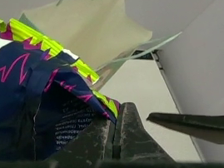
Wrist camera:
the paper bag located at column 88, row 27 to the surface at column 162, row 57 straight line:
548 mm
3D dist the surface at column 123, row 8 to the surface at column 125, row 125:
462 mm
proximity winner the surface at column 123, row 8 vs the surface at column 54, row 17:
The surface at column 54, row 17
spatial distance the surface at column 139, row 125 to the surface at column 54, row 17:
368 mm
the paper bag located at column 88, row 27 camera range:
511 mm
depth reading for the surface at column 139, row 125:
111 mm
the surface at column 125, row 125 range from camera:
109 mm
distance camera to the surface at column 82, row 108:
127 mm
